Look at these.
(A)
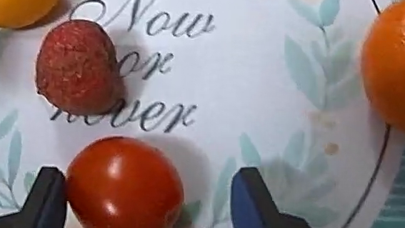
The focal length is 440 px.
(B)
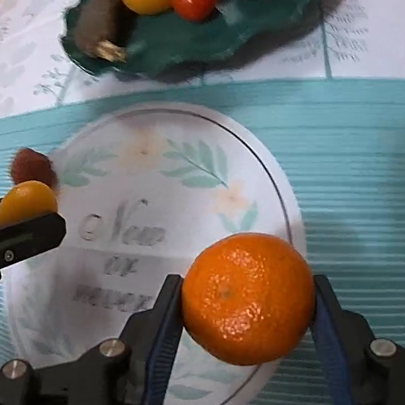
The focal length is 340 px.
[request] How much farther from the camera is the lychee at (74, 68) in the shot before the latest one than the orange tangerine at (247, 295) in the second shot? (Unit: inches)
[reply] 1.3 inches
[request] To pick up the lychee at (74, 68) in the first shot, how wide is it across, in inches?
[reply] 1.1 inches
